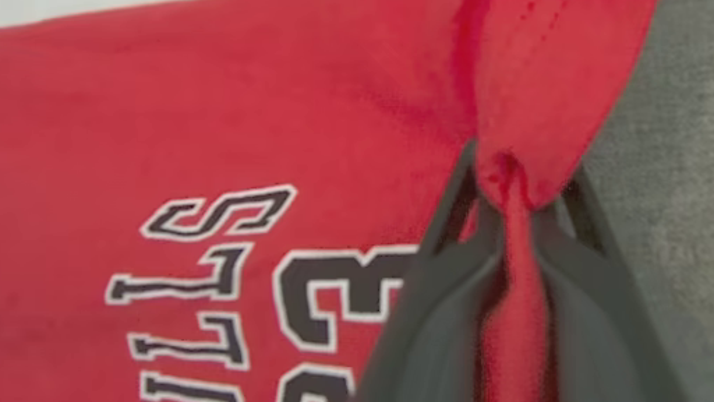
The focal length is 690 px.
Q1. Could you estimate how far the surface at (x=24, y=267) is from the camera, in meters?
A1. Roughly 0.139 meters.

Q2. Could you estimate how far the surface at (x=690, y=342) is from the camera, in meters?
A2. Roughly 0.098 meters.

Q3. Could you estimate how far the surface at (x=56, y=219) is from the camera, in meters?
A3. Roughly 0.138 meters.

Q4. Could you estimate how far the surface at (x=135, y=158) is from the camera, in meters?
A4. Roughly 0.134 meters.

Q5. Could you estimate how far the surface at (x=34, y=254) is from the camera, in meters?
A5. Roughly 0.138 meters.

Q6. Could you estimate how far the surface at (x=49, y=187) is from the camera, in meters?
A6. Roughly 0.140 meters.

